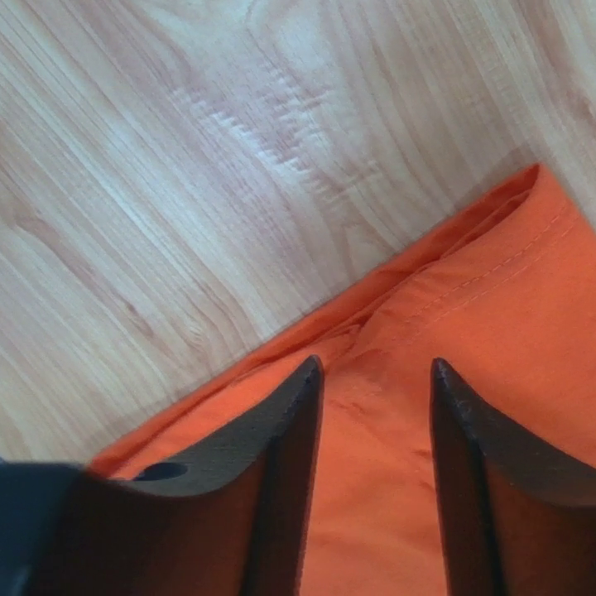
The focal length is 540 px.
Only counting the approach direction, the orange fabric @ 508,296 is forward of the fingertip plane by 4 centimeters.
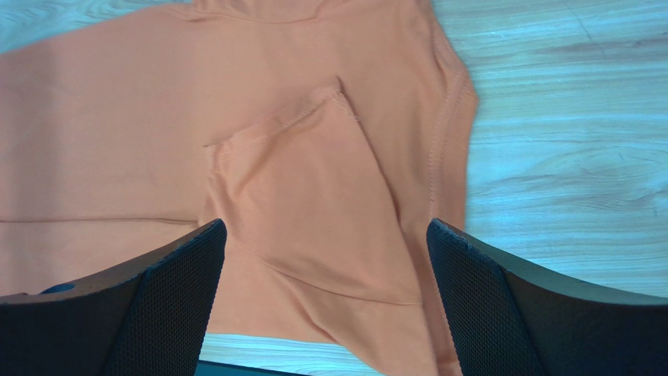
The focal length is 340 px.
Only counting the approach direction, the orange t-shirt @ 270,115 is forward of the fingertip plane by 16 centimeters.
